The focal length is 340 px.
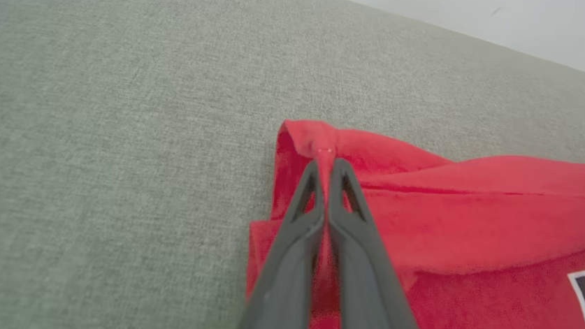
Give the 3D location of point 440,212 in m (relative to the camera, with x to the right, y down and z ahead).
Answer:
(0.061, 0.020, 0.138)

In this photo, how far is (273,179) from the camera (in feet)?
0.48

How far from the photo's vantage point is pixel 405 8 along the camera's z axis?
47.2 cm

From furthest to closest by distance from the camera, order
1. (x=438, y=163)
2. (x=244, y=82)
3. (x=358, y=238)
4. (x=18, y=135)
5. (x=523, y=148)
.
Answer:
(x=523, y=148) → (x=244, y=82) → (x=438, y=163) → (x=18, y=135) → (x=358, y=238)

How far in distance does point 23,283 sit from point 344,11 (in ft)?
0.93

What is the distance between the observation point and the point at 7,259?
4.26 inches

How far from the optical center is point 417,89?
0.712 feet

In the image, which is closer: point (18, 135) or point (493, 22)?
point (18, 135)

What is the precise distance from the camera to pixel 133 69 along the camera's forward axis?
6.60 inches

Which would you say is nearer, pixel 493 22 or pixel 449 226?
pixel 449 226

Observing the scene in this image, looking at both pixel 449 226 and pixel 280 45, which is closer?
pixel 449 226

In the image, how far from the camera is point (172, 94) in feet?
0.53

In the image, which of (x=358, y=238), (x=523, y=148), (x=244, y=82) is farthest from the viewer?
(x=523, y=148)

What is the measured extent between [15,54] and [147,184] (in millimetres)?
98

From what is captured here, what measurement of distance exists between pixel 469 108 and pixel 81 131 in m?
0.22

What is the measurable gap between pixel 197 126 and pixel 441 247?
0.375ft

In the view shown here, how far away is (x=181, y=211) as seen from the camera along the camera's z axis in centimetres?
12.9

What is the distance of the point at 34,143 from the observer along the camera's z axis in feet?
0.43

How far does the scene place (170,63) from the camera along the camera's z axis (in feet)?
0.58

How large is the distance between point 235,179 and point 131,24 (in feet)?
0.40

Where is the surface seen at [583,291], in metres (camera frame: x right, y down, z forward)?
(0.126, 0.056, 0.138)

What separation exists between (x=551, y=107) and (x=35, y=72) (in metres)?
0.34

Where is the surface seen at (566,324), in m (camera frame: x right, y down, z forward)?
(0.109, 0.065, 0.129)
